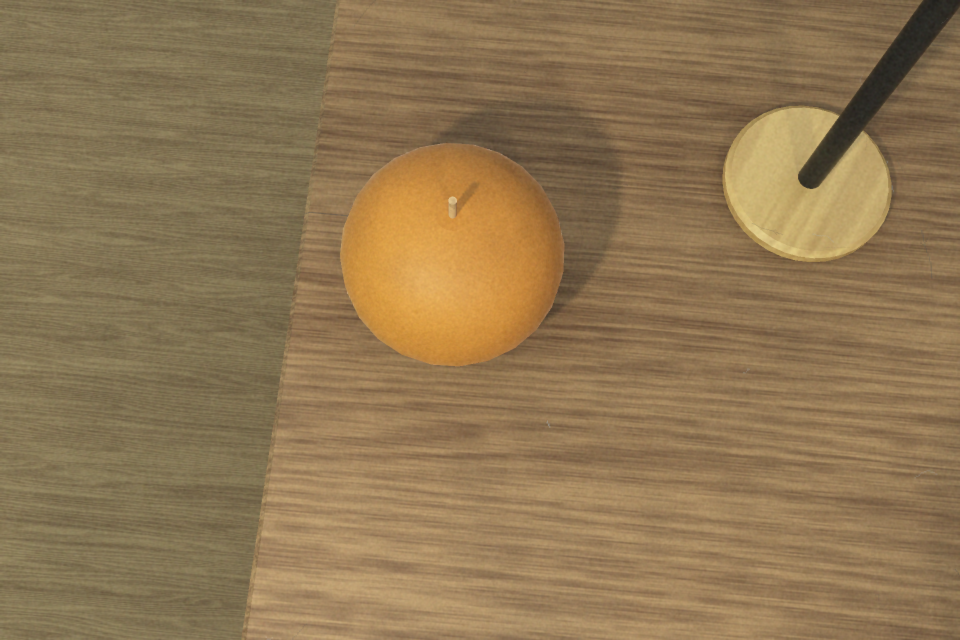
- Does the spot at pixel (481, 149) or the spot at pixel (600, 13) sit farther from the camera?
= spot at pixel (600, 13)
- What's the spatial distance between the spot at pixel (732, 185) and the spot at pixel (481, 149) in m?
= 0.106
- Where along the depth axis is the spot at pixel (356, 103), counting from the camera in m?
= 0.401
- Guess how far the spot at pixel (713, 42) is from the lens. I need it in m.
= 0.413
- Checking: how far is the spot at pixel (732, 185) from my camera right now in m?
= 0.386
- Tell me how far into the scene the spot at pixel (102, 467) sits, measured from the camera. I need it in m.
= 1.006
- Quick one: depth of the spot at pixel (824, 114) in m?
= 0.395
